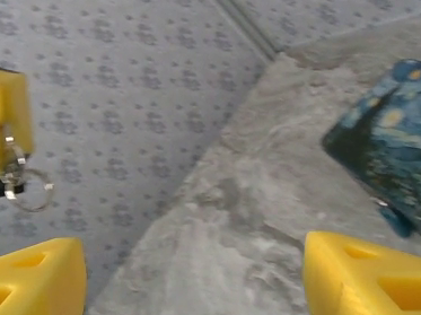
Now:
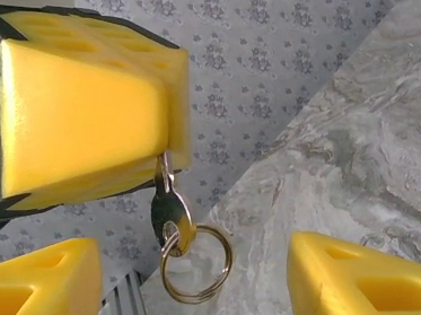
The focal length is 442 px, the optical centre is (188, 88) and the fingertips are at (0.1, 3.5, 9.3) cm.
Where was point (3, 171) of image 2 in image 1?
out of view
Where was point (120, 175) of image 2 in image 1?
out of view
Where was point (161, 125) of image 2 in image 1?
[0, 108]
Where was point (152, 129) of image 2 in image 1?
out of view
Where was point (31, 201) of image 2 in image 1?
out of view
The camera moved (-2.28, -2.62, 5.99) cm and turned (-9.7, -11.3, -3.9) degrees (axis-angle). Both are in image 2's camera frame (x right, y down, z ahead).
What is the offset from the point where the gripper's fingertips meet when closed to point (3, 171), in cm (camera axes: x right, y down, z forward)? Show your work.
Same point in image 1: out of view, so can't triangulate
Estimated depth ≈ 9.6 cm
Right of the camera = (x − centre x) × depth ÷ focal length = (3 − 188) × 9.6 ÷ 442 = -4.0 cm
Down from the camera = (y − centre y) × depth ÷ focal length = (171 − 88) × 9.6 ÷ 442 = 1.8 cm
From the fingertips = (right, down, depth) − fingertips = (-4.0, 1.8, 9.6) − (0.1, 3.5, 9.3) = (-4.1, -1.7, 0.3) cm
If I closed now, would that point be between the fingertips? maybe
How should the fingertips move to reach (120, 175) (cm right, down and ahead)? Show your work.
Same point in image 1: out of view, so can't triangulate
Estimated depth ≈ 10.3 cm
Right of the camera = (x − centre x) × depth ÷ focal length = (120 − 188) × 10.3 ÷ 442 = -1.6 cm
Down from the camera = (y − centre y) × depth ÷ focal length = (175 − 88) × 10.3 ÷ 442 = 2.0 cm
From the fingertips = (right, down, depth) − fingertips = (-1.6, 2.0, 10.3) − (0.1, 3.5, 9.3) = (-1.7, -1.5, 1.0) cm
If I closed now, would that point be between the fingertips? no
